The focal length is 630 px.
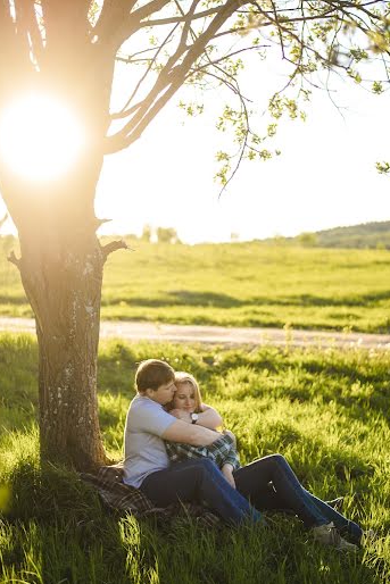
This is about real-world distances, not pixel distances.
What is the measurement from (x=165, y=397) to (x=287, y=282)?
96.6 feet

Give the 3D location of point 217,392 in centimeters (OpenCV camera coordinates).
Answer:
(34, 150, 948)

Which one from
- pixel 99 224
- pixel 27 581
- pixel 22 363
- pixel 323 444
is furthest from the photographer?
pixel 22 363

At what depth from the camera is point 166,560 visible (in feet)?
12.3

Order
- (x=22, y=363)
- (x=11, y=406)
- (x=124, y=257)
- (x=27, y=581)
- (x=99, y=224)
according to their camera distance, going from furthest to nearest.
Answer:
1. (x=124, y=257)
2. (x=22, y=363)
3. (x=11, y=406)
4. (x=99, y=224)
5. (x=27, y=581)

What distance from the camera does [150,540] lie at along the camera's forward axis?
13.3 feet

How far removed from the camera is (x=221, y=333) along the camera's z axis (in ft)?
51.9

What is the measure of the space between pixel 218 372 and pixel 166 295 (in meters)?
15.6

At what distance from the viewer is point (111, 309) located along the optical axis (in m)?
21.1

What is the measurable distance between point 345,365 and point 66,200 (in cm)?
722

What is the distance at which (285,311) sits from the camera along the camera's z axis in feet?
74.5

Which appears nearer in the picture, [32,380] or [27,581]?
[27,581]

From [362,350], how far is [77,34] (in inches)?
344

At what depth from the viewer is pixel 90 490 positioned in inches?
184

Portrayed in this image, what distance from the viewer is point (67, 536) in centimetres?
415

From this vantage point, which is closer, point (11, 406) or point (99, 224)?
point (99, 224)

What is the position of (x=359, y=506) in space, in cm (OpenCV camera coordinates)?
(134, 174, 518)

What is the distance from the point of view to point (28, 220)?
5.09 metres

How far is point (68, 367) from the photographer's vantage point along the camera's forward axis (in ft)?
17.1

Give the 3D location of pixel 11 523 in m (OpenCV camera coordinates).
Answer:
(-1.27, 1.61, 4.41)

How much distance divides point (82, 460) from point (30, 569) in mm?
1738

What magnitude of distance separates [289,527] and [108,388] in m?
5.68

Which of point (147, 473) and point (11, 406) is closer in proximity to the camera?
point (147, 473)
